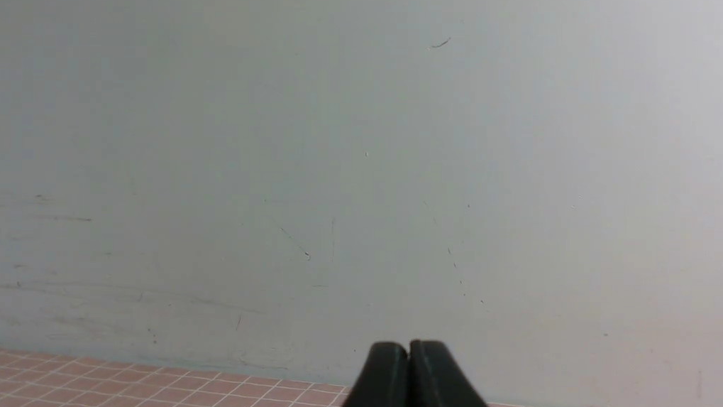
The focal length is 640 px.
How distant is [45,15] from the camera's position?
35.69 inches

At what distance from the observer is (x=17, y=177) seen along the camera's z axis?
3.179ft

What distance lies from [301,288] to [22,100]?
1.580 ft

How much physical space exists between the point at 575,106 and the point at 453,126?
0.460ft

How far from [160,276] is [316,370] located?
0.861ft

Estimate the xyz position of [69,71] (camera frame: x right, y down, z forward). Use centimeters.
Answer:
(-39.9, -18.1, 91.1)

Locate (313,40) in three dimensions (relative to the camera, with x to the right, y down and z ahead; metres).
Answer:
(-0.059, -0.200, 0.804)

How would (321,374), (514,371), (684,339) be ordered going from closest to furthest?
(684,339) < (514,371) < (321,374)

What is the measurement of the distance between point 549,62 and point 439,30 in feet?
0.435

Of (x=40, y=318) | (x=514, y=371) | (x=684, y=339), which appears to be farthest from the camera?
(x=40, y=318)

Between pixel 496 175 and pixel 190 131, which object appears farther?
pixel 190 131

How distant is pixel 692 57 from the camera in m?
0.685

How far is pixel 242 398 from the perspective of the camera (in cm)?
84.1

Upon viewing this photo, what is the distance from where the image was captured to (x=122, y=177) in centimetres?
92.0

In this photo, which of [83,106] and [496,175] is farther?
[83,106]

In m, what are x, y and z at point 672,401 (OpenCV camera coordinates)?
(0.370, 0.236, 0.749)

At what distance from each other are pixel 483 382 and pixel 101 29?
2.255 feet

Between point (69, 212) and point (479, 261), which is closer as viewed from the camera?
point (479, 261)

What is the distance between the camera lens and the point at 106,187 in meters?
0.931

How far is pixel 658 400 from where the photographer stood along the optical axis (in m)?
0.754

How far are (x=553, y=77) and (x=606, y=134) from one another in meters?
0.089

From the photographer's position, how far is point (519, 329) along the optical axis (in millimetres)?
791

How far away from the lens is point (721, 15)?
0.671 metres
